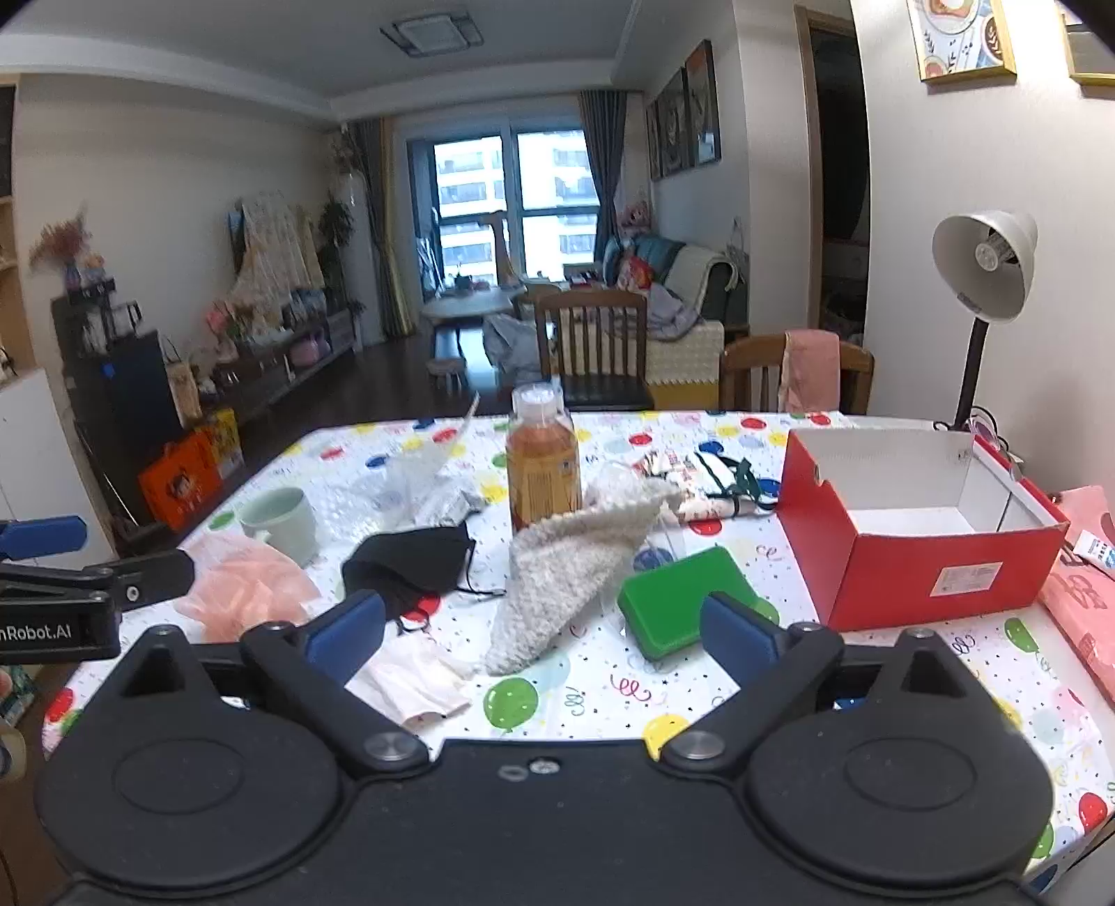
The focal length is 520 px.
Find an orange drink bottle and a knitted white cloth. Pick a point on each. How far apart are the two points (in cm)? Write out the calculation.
Orange drink bottle: pixel (544, 459), depth ~ 43.0 cm
Knitted white cloth: pixel (564, 572), depth ~ 42.6 cm
Difference across the image ~ 9.5 cm
Depth difference = 43.0 - 42.6 = 0.4 cm
Straight-line distance = sqrt(difference across the image**2 + depth difference**2) = sqrt(9.5**2 + 0.4**2) = 9.5 cm
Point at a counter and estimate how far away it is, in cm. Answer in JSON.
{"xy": [616, 714], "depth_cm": 34.9}
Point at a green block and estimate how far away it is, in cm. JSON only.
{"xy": [677, 609], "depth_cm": 39.3}
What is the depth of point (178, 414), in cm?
218.0
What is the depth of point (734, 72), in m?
1.643
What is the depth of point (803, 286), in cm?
199.3
